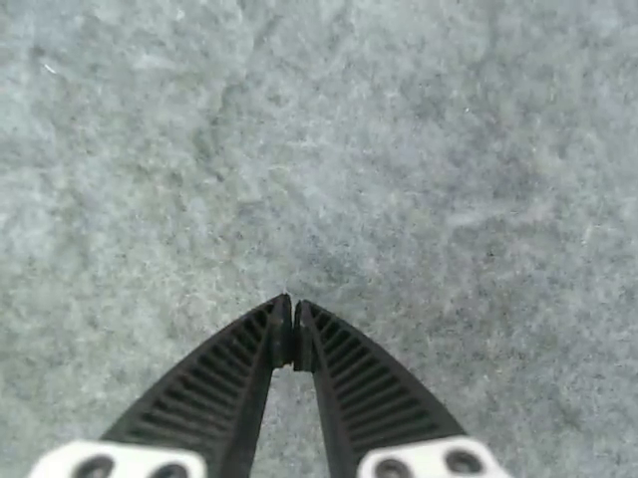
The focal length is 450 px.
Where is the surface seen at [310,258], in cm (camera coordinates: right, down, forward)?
(-0.6, 0.6, 15.1)

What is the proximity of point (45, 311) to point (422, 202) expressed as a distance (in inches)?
4.96

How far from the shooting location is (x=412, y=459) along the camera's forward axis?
0.243 ft

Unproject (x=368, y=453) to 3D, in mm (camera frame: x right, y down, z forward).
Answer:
(7, 37, 78)

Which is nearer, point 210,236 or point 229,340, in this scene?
point 229,340

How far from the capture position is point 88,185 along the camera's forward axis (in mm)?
139

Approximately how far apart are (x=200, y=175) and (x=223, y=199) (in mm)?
10

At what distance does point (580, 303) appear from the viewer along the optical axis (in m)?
0.17

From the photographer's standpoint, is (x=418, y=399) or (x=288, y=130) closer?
(x=418, y=399)

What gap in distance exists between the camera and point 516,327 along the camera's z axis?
0.16 m

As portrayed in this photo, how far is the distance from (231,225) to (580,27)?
150mm

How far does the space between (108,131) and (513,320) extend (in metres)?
0.15

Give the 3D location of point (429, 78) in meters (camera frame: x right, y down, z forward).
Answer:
(0.036, -0.057, 0.159)

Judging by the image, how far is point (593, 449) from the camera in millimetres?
169

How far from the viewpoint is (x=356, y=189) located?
0.506 ft

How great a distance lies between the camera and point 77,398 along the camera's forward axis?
0.14 metres

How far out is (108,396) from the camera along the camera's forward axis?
14.0 cm

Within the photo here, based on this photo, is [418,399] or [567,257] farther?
[567,257]

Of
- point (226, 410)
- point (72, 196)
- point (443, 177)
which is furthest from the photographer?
point (443, 177)

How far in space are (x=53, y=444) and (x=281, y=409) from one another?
70 millimetres

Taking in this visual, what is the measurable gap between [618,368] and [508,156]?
0.09 meters

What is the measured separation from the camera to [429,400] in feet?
0.30

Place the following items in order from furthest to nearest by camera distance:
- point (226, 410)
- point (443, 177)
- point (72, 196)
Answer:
1. point (443, 177)
2. point (72, 196)
3. point (226, 410)
